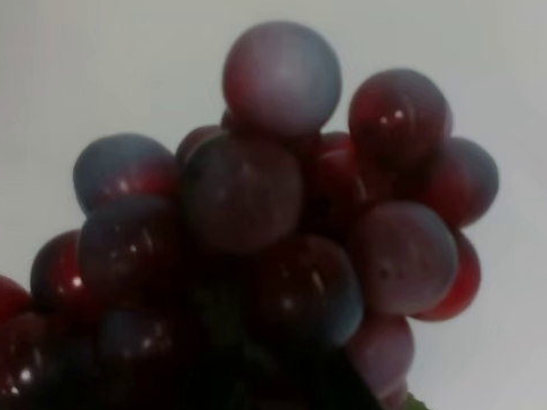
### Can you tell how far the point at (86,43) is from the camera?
391 millimeters

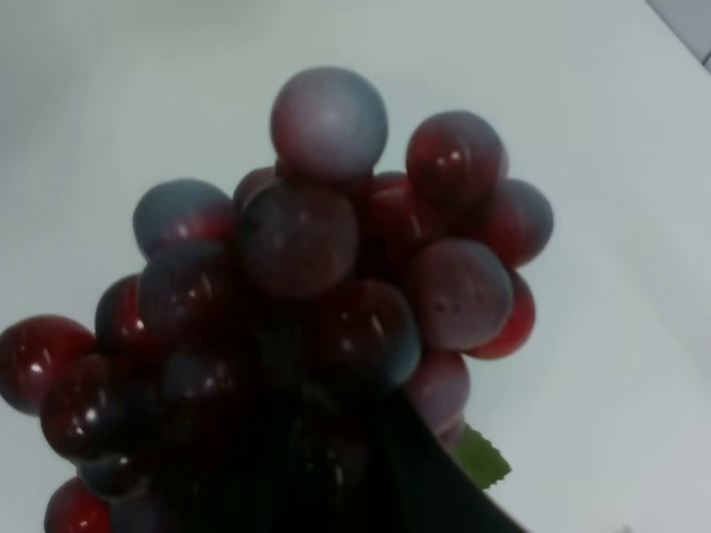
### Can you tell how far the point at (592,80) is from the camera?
426 millimeters

